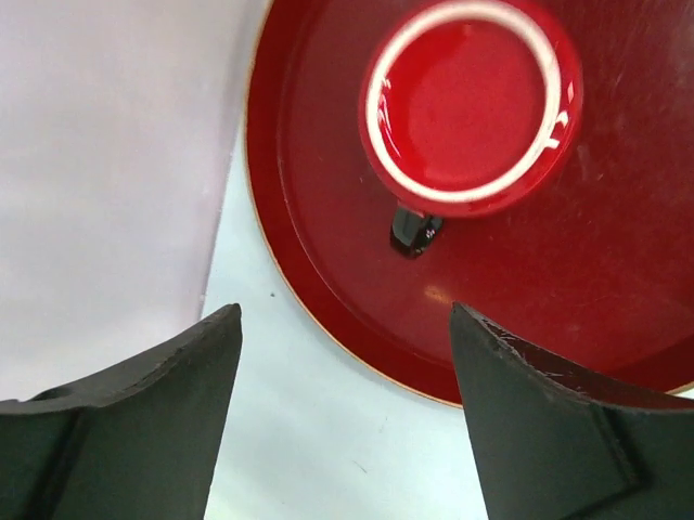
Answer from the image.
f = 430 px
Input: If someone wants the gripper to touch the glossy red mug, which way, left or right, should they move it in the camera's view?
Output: Right.
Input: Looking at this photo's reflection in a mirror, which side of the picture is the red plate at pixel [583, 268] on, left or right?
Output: Left.
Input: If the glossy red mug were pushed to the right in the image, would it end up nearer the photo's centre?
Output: No.
